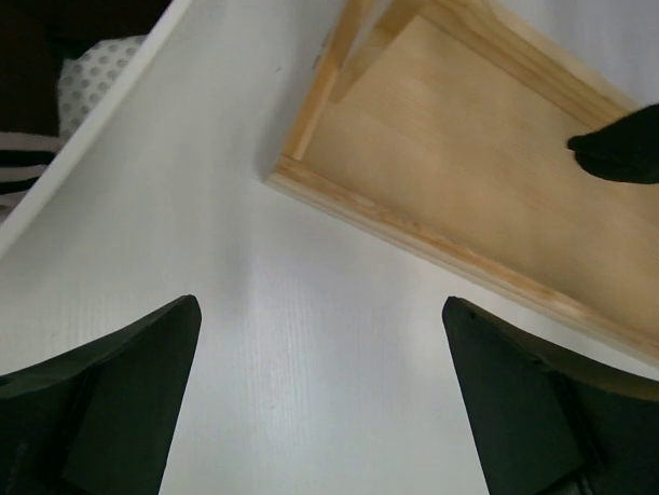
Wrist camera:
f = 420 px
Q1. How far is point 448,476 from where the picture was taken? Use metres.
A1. 0.409 m

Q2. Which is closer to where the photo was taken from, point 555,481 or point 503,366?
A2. point 555,481

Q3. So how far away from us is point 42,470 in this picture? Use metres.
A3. 0.067 m

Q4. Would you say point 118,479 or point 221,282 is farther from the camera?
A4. point 221,282

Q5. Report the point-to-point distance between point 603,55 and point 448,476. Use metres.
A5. 0.506 m

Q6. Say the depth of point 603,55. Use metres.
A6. 0.495 m

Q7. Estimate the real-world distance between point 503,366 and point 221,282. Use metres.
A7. 0.281 m

